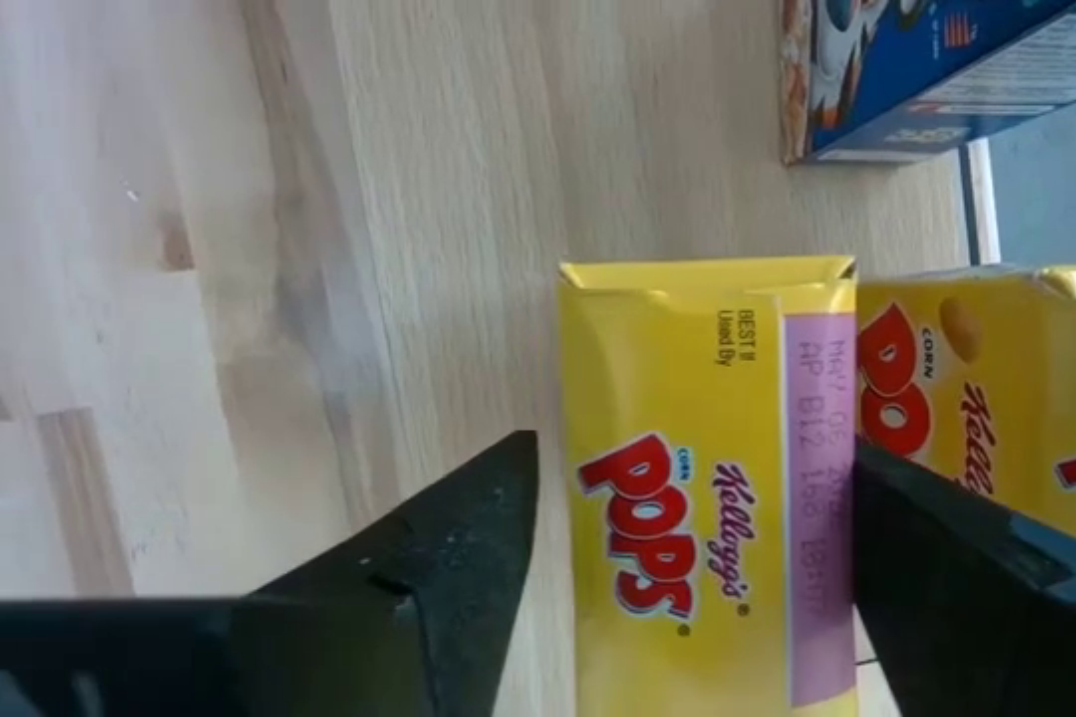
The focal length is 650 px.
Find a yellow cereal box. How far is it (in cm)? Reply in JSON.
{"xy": [706, 341], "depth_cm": 8.6}
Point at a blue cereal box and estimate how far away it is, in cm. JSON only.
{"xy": [913, 72], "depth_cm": 13.5}
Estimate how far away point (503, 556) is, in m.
0.08
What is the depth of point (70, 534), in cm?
23.4
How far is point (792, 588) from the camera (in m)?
0.09
